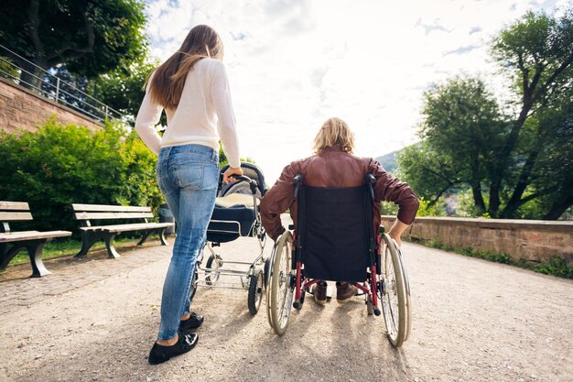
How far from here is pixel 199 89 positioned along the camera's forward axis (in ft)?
6.08

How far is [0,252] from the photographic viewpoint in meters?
3.65

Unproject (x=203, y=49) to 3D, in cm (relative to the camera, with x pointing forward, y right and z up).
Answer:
(199, -61, 105)

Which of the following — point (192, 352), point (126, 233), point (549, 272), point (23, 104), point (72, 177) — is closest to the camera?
point (192, 352)

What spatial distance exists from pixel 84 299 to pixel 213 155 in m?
2.35

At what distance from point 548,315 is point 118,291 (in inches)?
183

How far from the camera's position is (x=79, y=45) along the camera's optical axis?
1568 centimetres

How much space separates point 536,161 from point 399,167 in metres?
9.59

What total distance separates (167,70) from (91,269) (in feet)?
11.9

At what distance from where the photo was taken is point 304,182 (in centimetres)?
225

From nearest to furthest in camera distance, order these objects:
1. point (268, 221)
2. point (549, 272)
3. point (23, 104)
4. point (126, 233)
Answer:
point (268, 221) → point (549, 272) → point (126, 233) → point (23, 104)

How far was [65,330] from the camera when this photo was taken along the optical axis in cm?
215

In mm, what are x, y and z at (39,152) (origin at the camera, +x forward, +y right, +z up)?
(6070, -5575, 869)

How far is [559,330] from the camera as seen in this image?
7.82ft

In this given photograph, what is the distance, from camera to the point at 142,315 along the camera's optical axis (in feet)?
8.17

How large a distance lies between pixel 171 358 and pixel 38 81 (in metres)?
17.0

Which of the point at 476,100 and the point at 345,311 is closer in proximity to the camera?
the point at 345,311

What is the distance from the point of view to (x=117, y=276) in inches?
149

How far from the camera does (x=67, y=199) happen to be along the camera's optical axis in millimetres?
6109

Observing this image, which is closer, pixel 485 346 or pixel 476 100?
pixel 485 346

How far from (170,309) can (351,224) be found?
1.42 metres

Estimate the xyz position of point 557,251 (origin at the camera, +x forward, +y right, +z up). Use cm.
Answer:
(458, 463, -103)

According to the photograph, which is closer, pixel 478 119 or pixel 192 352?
pixel 192 352
